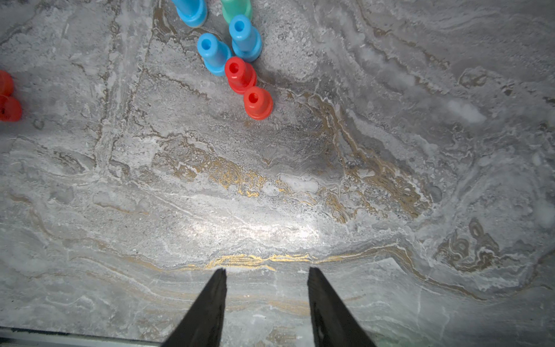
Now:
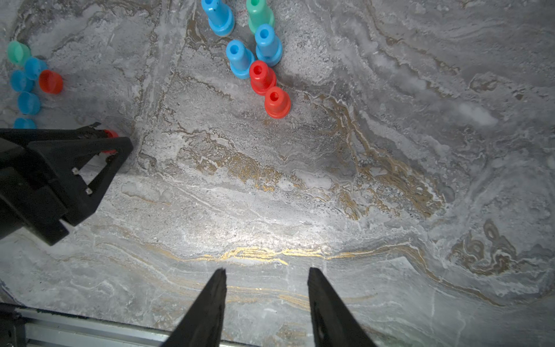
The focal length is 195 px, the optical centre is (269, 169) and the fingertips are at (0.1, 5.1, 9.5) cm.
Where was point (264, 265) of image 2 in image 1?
[251, 272]
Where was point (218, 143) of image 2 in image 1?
[196, 147]
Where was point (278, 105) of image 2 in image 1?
[259, 107]
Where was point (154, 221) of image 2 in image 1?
[131, 232]
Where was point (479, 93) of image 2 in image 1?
[468, 89]
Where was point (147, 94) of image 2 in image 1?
[113, 94]
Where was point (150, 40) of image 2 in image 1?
[112, 31]
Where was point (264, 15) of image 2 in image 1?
[240, 3]
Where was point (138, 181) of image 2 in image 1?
[111, 190]
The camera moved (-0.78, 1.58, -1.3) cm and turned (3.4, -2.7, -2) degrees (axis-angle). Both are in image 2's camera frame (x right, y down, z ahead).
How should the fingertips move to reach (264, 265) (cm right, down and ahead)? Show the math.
In image 1: (251, 272)
Lens distortion: small
Corrected for the turn = (251, 272) rotated by (-3.4, 2.7, 2) degrees = (256, 286)
Parallax in y = 286 − 265 = 21 px
Pixels from centre = 286 − 169 = 117 px
Depth = (focal length × move down − pixels from centre × move ahead) ÷ parallax = (195 × 1.58 − 117 × (-1.3)) ÷ 21 = (308.1 − (-152.1)) ÷ 21 = 460.2 ÷ 21 = 21.9 cm
Right of the camera ≈ -0.5 cm
Down from the camera ≈ 10.0 cm
From the fingertips = (right, down, depth) − fingertips = (-0.5, 10.0, 21.9) − (0.1, 5.1, 9.5) = (-0.6, 4.9, 12.4) cm
Between the fingers? no
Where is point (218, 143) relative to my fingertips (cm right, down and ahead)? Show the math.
In image 1: (196, 147)
Lens distortion: small
Corrected for the turn = (196, 147) rotated by (-3.4, 2.7, 2) degrees = (207, 157)
Parallax in y = 157 − 143 = 14 px
Pixels from centre = 157 − 169 = -12 px
Depth = (focal length × move down − pixels from centre × move ahead) ÷ parallax = (195 × 1.58 − (-12) × (-1.3)) ÷ 14 = (308.1 − 15.6) ÷ 14 = 292.5 ÷ 14 = 20.9 cm
Right of the camera ≈ -5.4 cm
Down from the camera ≈ -2.6 cm
From the fingertips = (right, down, depth) − fingertips = (-5.4, -2.6, 20.9) − (0.1, 5.1, 9.5) = (-5.5, -7.7, 11.4) cm
Between the fingers? no
